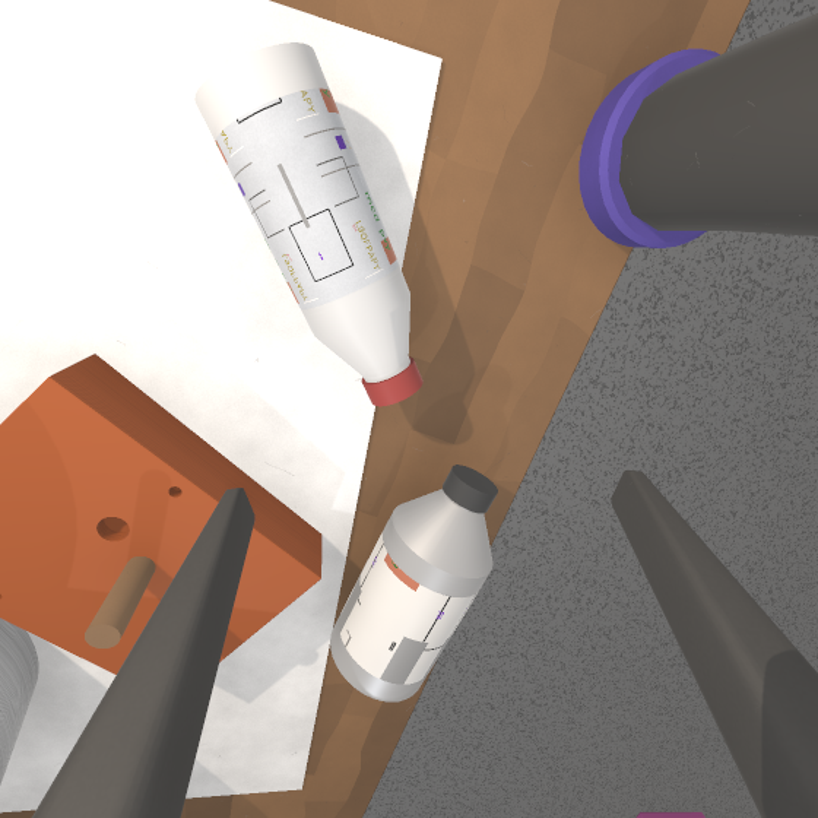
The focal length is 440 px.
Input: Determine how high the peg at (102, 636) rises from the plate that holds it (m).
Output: 0.044 m
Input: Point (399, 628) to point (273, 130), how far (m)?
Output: 0.245 m
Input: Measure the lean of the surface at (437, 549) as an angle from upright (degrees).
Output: 44 degrees
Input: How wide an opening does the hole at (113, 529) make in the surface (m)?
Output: 0.015 m
